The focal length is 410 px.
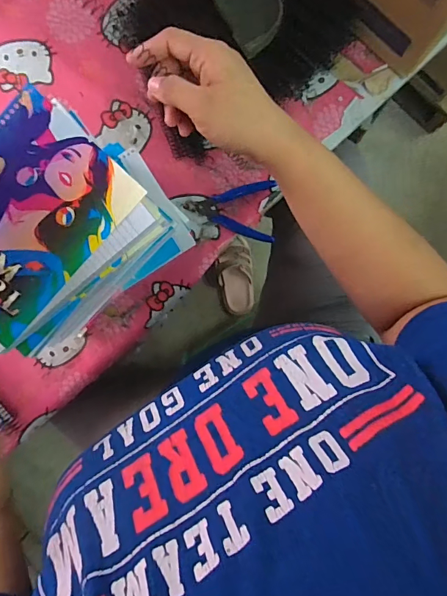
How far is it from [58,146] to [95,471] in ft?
0.937

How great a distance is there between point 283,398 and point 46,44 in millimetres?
590

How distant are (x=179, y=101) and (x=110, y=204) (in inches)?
4.43

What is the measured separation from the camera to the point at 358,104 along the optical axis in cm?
55.4

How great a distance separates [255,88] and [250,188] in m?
0.239

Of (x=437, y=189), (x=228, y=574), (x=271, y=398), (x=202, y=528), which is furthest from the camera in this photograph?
(x=437, y=189)

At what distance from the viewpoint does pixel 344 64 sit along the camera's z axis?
549 mm

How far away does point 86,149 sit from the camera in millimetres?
378

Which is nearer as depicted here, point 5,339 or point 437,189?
point 5,339

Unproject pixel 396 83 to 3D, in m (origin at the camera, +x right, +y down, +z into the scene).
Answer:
(0.233, -0.290, 0.550)

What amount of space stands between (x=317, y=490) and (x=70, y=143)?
1.152 ft

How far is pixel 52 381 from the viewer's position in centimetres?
57.9

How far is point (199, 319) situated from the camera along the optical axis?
1.270 m

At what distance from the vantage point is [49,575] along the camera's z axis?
26.1cm

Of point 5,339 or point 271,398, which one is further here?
point 5,339

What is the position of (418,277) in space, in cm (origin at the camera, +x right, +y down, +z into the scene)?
(17.3, -1.8, 36.1)

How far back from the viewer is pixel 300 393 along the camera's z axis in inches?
10.87

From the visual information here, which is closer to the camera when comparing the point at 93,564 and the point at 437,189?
the point at 93,564

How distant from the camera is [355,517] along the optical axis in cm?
20.7

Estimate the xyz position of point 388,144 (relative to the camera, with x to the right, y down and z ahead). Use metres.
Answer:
(0.506, -0.471, 1.254)

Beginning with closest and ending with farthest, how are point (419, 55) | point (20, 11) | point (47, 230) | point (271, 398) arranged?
point (271, 398), point (47, 230), point (419, 55), point (20, 11)

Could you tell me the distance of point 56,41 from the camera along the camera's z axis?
1.877ft

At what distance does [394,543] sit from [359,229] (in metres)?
0.246
